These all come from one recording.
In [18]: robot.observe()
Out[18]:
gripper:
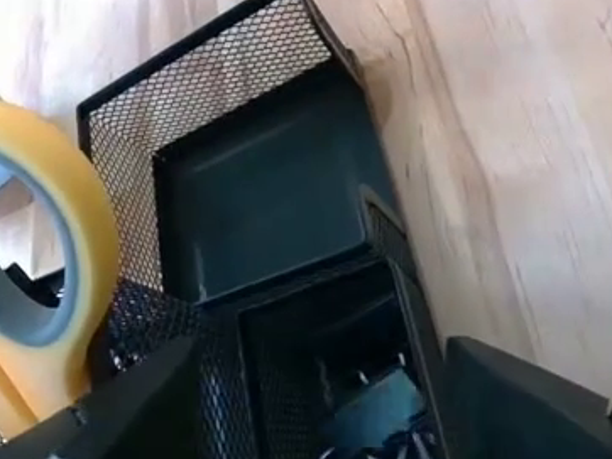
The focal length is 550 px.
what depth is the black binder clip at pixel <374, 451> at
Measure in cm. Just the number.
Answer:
17.5
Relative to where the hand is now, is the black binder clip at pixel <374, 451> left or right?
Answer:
right
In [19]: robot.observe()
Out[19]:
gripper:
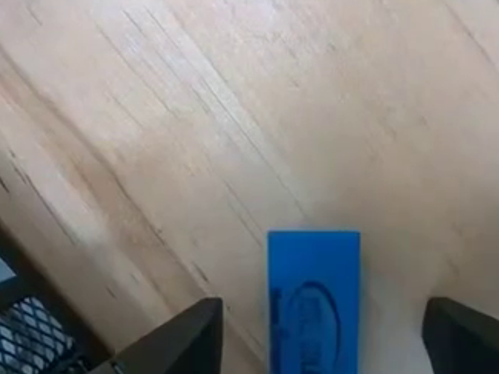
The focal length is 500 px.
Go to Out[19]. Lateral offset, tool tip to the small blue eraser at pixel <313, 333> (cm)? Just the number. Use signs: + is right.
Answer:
-0.5
